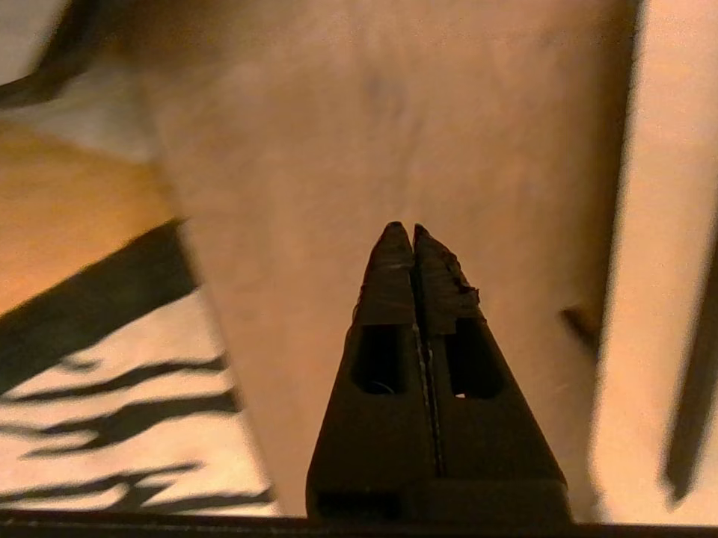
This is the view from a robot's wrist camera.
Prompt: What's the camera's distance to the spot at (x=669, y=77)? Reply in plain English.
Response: 33.2 centimeters.

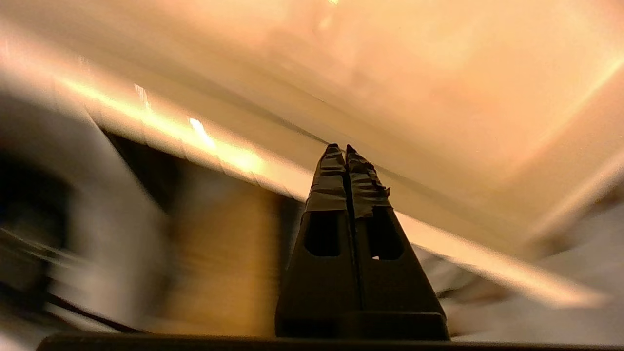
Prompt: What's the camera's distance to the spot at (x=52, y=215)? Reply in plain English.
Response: 37.9 centimeters.

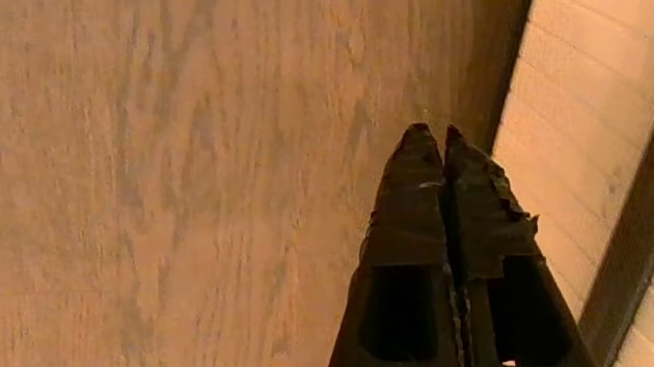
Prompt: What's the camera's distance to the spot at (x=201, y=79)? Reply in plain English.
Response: 46.6 centimeters.

